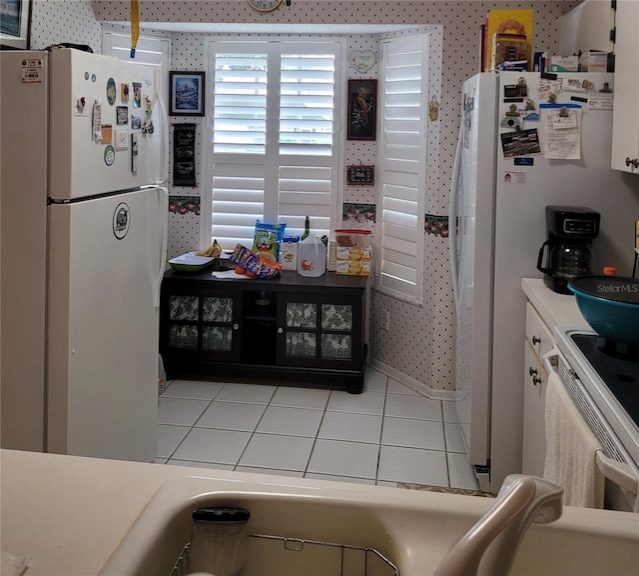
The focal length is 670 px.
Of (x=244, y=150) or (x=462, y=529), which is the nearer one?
(x=462, y=529)

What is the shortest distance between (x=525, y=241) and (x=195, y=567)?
87.0 inches

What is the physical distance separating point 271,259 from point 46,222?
7.27 ft

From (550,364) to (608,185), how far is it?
3.38 feet

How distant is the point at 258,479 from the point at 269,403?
2913 millimetres

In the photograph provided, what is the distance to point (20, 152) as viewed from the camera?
223 cm

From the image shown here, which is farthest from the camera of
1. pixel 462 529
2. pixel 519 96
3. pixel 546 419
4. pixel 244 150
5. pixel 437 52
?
pixel 244 150

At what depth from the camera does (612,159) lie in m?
2.71

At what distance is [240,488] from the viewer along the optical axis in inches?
40.1

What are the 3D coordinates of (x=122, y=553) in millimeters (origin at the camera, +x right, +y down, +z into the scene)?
(-252, 339, 852)

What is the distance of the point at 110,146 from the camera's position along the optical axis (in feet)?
8.24

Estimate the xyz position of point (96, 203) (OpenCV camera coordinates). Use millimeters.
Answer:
(-810, -306, 2420)

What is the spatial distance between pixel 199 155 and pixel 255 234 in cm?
69

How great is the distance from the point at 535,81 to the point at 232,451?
86.3 inches

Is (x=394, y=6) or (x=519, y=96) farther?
(x=394, y=6)

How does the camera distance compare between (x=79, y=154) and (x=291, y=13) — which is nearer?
(x=79, y=154)

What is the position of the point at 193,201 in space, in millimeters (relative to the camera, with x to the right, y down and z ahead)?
(-875, -599, 4621)

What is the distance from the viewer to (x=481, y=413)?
2980mm

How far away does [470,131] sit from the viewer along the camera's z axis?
300 centimetres

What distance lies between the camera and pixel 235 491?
101 centimetres

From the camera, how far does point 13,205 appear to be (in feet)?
7.43

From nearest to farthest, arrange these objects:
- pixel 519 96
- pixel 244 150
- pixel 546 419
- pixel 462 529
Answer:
pixel 462 529
pixel 546 419
pixel 519 96
pixel 244 150

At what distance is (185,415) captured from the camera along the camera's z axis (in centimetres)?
373
